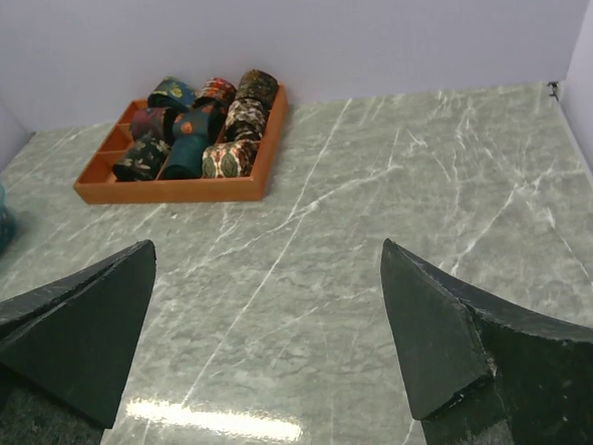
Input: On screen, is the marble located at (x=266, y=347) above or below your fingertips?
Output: The marble located at (x=266, y=347) appears below the fingertips in the frame.
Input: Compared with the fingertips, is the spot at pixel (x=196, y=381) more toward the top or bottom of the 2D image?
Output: The spot at pixel (x=196, y=381) is closer to the bottom edge than the fingertips.
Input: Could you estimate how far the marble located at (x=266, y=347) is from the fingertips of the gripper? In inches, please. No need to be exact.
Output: 14 in away.
